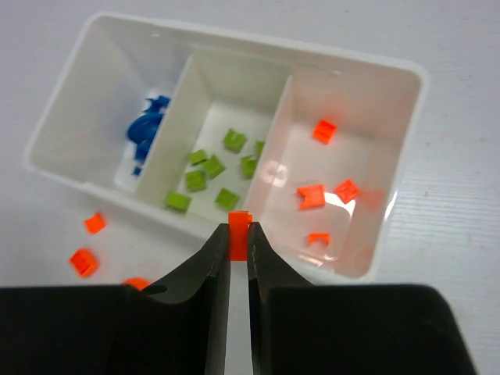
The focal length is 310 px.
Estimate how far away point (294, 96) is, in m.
0.26
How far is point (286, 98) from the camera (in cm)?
23.3
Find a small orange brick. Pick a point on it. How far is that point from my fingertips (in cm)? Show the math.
Where the fingertips would meet: pixel (240, 229), depth ~ 14.9 cm
Small orange brick: pixel (83, 261), depth ~ 29.5 cm
Forward = object depth - fingertip depth = 29.5 - 14.9 = 14.6 cm
Right of the fingertips ~ -15.6 cm
Down from the fingertips ~ 5.0 cm
Straight-line distance = sqrt(forward**2 + right**2 + down**2) = sqrt(14.6**2 + (-15.6)**2 + 5.0**2) = 21.9 cm
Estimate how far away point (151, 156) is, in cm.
24.2
